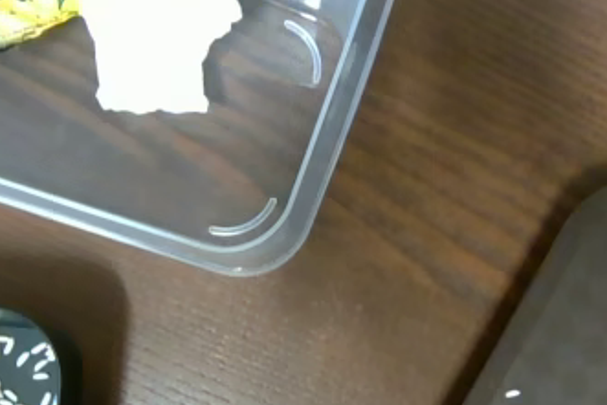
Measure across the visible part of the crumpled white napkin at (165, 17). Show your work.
Real span ~ 6.3 cm
Opposite edges: (83, 17), (241, 17)
Span in pixels = 241 - 83 = 158 px
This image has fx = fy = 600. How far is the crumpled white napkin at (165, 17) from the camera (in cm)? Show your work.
Depth = focal length * real span / span in pixels = 600 * 6.3 / 158 = 23.9 cm
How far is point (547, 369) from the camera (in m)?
0.261
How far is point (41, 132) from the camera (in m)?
0.251
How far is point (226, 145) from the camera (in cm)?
25.8
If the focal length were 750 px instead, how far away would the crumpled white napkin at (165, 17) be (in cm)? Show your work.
Depth = focal length * real span / span in pixels = 750 * 6.3 / 158 = 29.9 cm
